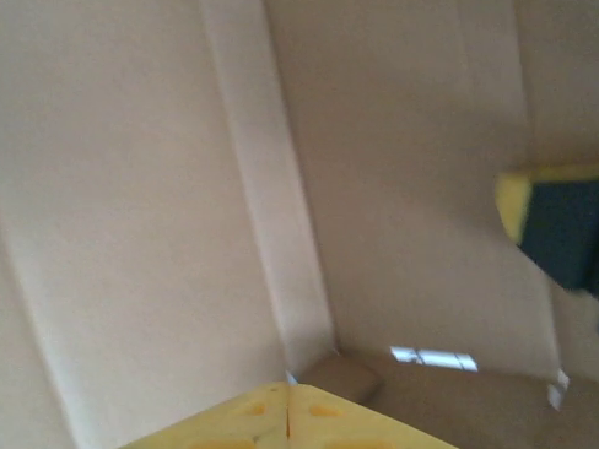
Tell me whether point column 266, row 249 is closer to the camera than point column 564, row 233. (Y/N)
N
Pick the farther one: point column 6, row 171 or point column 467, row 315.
point column 467, row 315
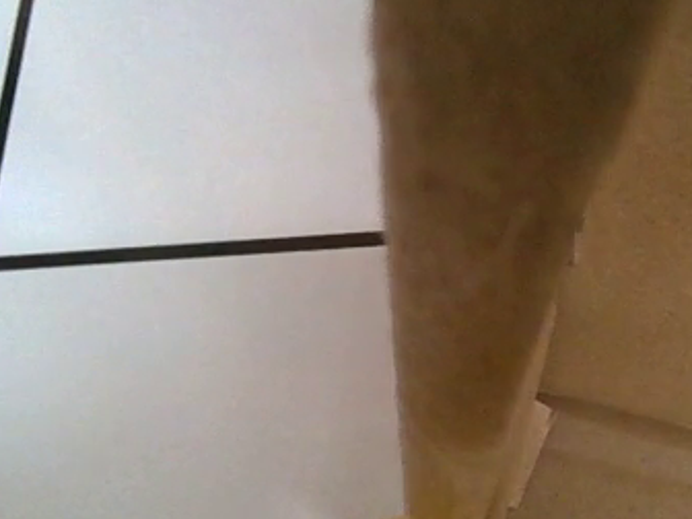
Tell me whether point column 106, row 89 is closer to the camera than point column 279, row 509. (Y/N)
N
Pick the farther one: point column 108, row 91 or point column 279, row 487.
point column 108, row 91
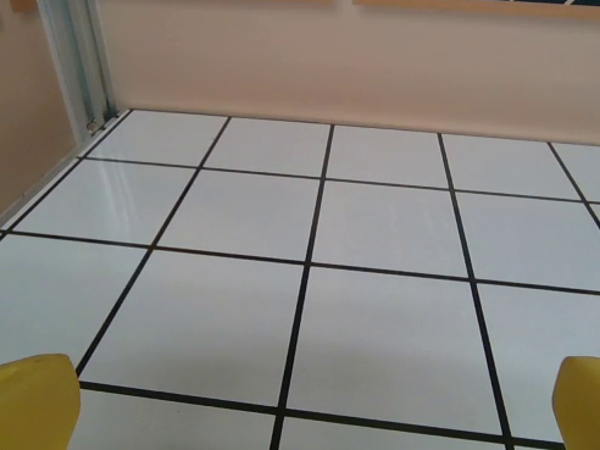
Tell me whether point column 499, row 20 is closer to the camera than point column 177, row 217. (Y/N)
N
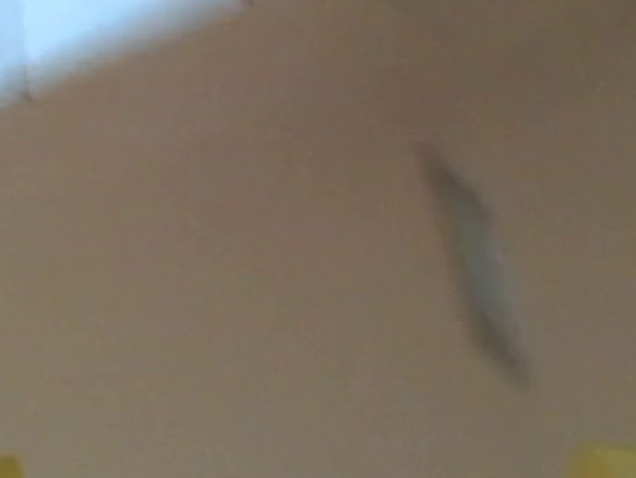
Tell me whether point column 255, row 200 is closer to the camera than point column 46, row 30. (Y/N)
Y
